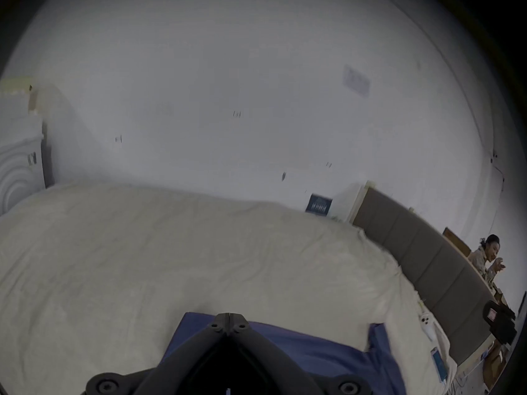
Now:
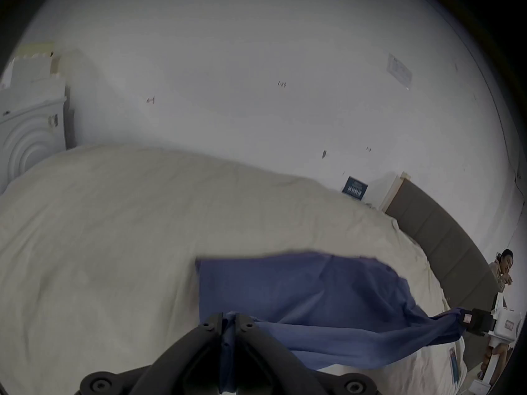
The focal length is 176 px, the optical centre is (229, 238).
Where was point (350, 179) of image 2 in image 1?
[313, 196]
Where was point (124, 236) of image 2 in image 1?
[93, 278]
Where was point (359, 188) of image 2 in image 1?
[323, 203]
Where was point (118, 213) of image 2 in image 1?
[89, 256]
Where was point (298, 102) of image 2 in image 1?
[254, 129]
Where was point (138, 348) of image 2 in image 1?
[105, 366]
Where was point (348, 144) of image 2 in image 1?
[307, 163]
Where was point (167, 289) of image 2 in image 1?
[126, 321]
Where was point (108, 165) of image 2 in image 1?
[81, 207]
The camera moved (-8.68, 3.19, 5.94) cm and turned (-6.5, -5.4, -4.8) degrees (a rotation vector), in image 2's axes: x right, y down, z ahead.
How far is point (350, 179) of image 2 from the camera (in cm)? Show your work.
Match in image 1: (313, 196)
Lens distortion: too large to triangulate
Depth: about 88.0 cm
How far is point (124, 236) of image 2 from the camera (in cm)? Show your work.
Match in image 1: (93, 278)
Lens distortion: too large to triangulate
Depth: about 30.3 cm
